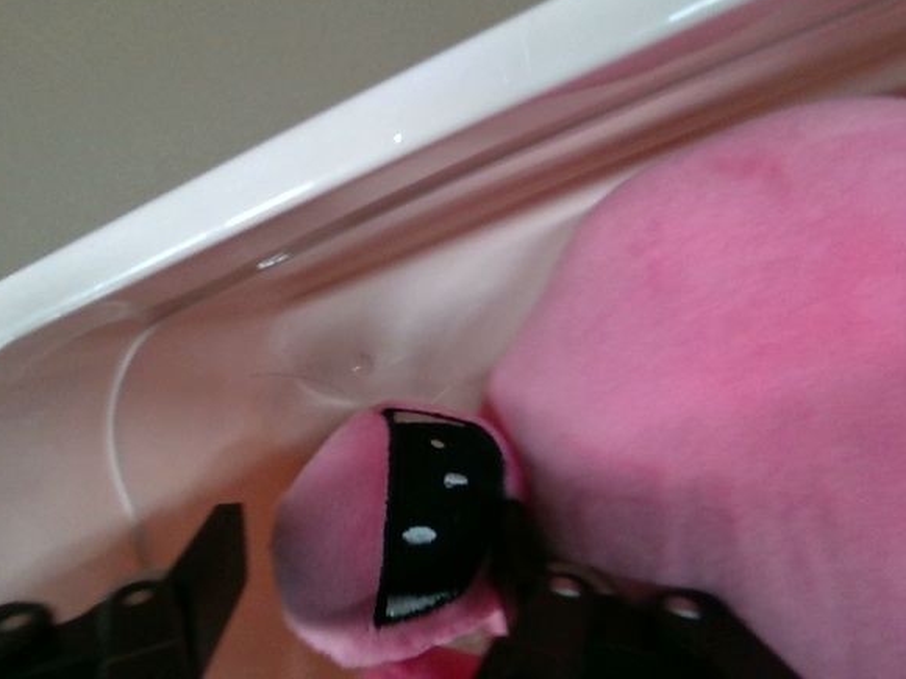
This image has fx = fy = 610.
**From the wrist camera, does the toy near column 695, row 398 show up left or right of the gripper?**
right

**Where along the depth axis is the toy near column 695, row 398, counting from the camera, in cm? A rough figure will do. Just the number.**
14

